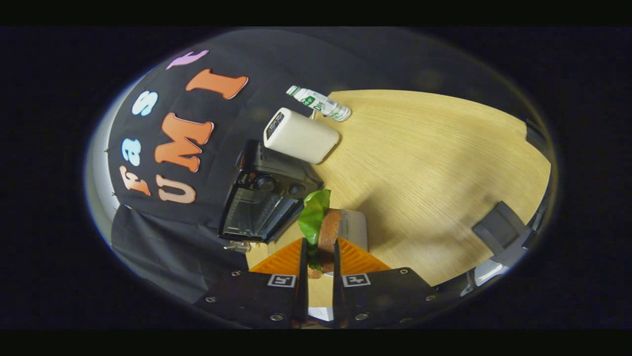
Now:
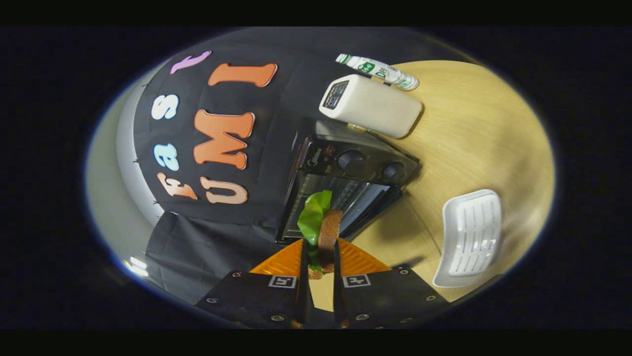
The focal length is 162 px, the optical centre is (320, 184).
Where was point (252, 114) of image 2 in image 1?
[211, 124]
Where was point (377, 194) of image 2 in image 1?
[290, 205]
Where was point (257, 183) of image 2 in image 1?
[205, 186]
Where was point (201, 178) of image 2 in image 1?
[157, 176]
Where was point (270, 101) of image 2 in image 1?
[231, 113]
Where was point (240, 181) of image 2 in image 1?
[190, 182]
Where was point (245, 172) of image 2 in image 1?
[196, 175]
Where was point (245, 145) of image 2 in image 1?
[200, 151]
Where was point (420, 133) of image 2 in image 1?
[330, 162]
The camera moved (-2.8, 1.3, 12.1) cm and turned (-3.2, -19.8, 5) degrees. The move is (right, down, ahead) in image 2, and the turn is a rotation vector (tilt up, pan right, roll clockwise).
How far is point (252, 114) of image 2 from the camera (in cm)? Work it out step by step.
In image 1: (211, 124)
Lens distortion: too large to triangulate
Depth by eye ~ 52.6 cm
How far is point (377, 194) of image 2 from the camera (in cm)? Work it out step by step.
In image 1: (290, 205)
Lens distortion: small
Without the rotation = (290, 205) rotated by (3.2, 19.8, -5) degrees = (348, 196)
Disparity in x = 348 - 377 = -29 px
Pixels from centre = 348 - 320 = 28 px
Depth = (focal length * move right - pixels from centre * move ahead) / disparity = (162 * (-2.8) - 28 * 12.1) / (-29) = (-453.6 - 338.8) / (-29) = -792.4 / (-29) = 27.3 cm
